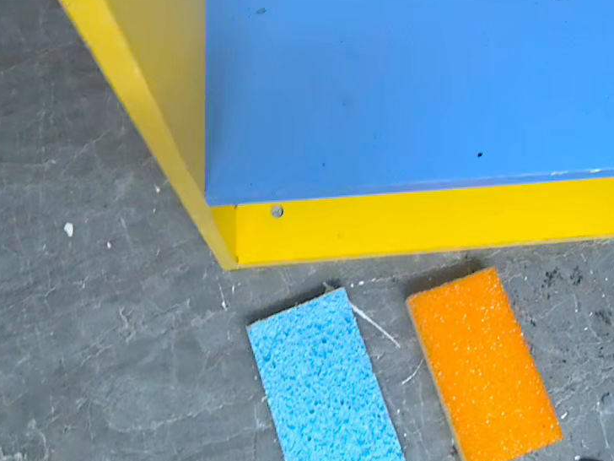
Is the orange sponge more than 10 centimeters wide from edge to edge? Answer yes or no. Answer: no
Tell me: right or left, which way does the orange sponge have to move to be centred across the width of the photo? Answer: left
